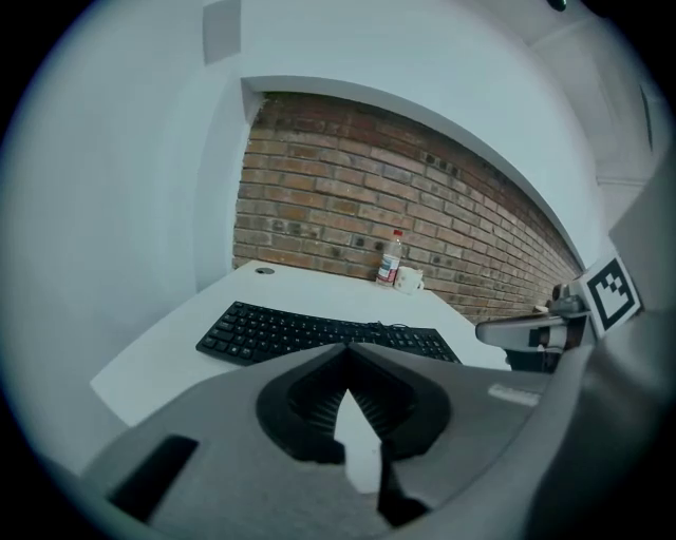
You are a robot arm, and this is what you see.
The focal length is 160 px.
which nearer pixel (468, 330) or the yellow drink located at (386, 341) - Yellow drink not found.
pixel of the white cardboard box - Can't see any white cardboard box.
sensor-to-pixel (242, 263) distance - 59cm.
